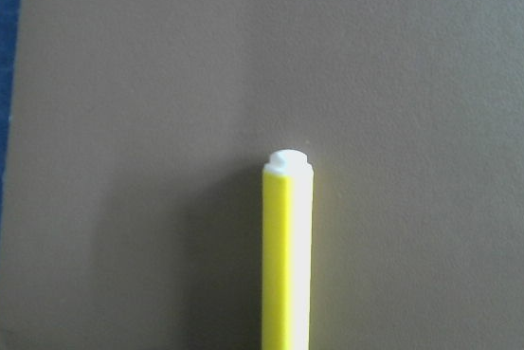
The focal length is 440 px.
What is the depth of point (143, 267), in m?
0.155
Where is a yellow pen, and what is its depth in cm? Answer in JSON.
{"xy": [288, 172], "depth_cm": 13.8}
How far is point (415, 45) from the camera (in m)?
0.145
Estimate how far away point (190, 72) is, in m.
0.149
